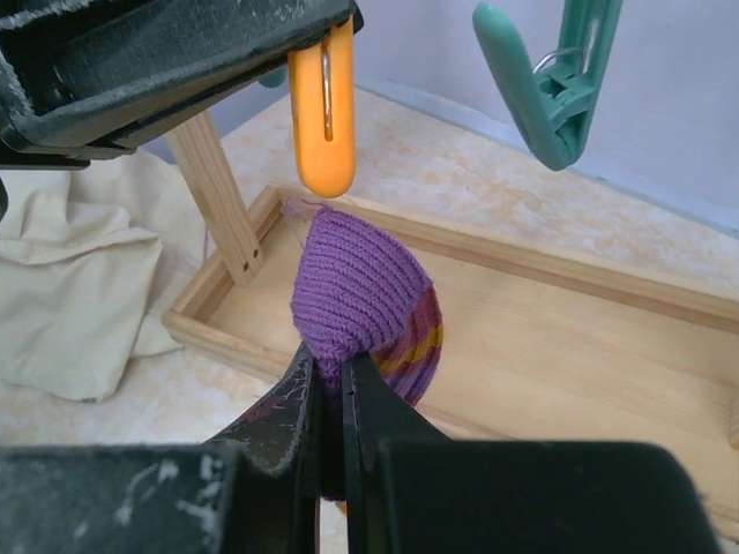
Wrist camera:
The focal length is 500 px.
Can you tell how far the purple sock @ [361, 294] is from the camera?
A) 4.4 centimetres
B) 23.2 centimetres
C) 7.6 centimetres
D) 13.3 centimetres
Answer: D)
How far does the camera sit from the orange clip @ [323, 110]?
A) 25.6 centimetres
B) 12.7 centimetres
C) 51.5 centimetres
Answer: B)
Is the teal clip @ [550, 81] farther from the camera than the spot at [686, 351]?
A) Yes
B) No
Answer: B)
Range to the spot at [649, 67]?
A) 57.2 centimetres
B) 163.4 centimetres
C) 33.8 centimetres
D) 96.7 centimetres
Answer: A)
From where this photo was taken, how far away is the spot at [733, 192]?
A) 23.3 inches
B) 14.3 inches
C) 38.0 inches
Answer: A)
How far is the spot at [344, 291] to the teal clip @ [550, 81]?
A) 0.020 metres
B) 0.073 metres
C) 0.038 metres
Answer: B)
